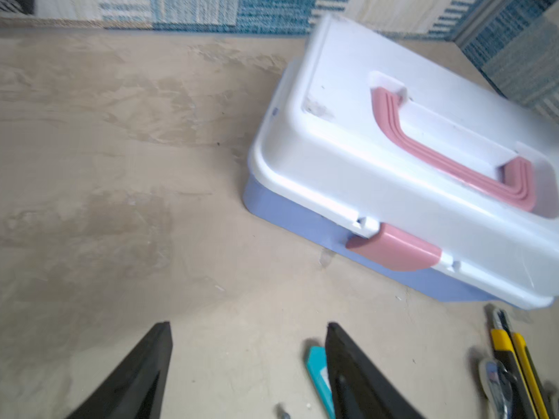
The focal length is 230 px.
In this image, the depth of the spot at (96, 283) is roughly 17.3 cm.
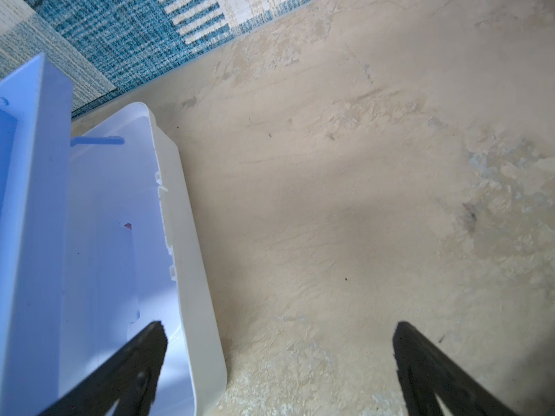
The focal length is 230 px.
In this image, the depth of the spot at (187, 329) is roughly 15.4 cm.
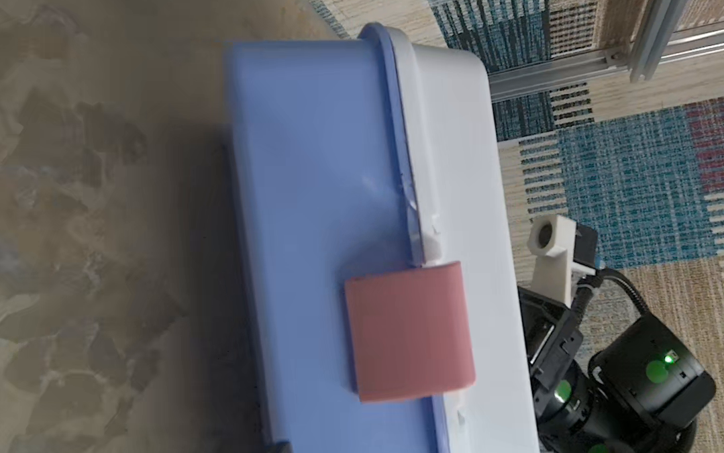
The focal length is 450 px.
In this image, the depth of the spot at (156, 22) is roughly 28.3 cm.
